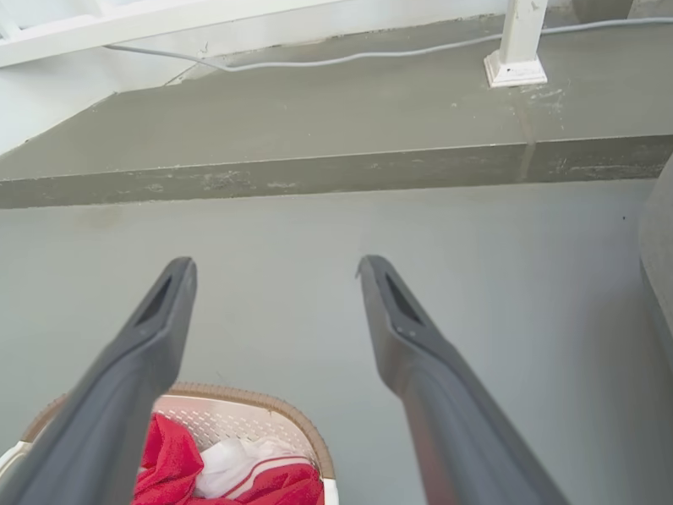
Prompt: Would the point at x=30, y=135 be more than 0.36 metres from the camera in this shot?
Response: yes

Prompt: Could you work out the distance between the point at x=273, y=8 and the point at x=7, y=381? Answer in meters.
Response: My estimate is 0.655 metres.

Prompt: Where in the image do you see a white railing, and how far from the camera (in meters)?
Response: x=264, y=0, 0.537 metres

Prompt: Tell me how far into the scene the step located at x=314, y=175 sits, measured from the camera. Answer in meters.
Response: 0.623 metres, roughly.

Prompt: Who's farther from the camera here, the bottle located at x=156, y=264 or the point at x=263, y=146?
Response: I don't see a bottle.

